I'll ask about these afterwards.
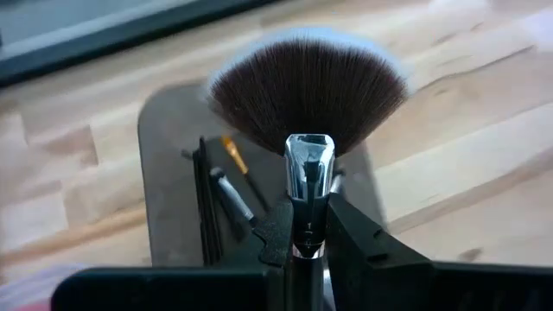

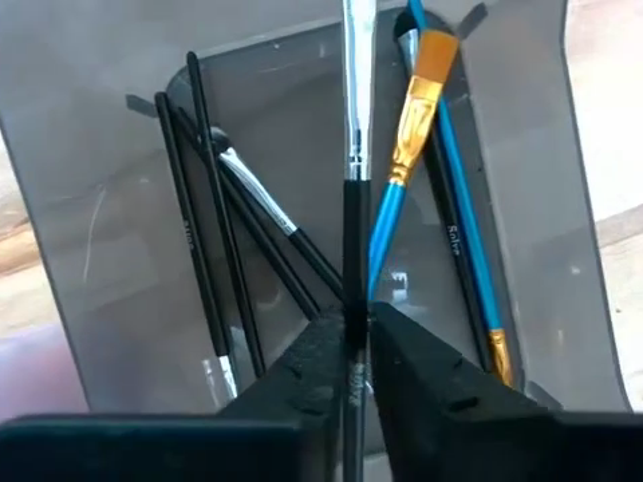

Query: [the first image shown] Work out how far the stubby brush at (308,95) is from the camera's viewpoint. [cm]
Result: Its depth is about 8.8 cm.
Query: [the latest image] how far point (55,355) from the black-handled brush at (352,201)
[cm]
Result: Somewhere around 15.7 cm.
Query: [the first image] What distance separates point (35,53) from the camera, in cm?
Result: It's roughly 24.9 cm from the lens.
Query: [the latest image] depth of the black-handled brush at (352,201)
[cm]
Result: 10.2 cm from the camera.
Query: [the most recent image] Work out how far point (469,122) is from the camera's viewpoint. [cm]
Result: Approximately 16.9 cm.
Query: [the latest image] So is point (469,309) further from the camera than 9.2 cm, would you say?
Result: Yep
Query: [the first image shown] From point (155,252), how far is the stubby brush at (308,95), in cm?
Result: Somewhere around 19.7 cm.
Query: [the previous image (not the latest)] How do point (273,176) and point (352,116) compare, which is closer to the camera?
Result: That would be point (352,116).
